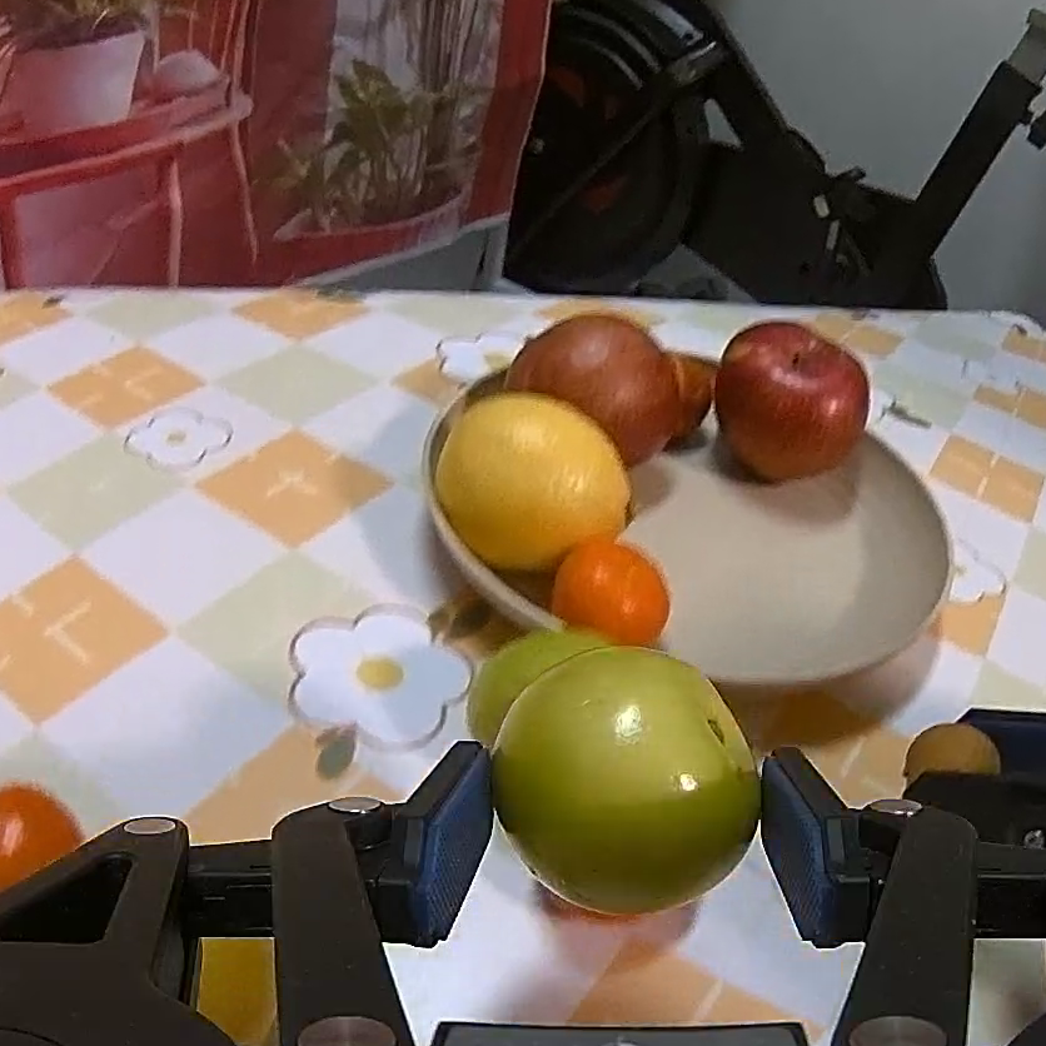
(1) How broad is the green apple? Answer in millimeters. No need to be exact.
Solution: 40
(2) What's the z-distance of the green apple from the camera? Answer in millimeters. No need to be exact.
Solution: 134
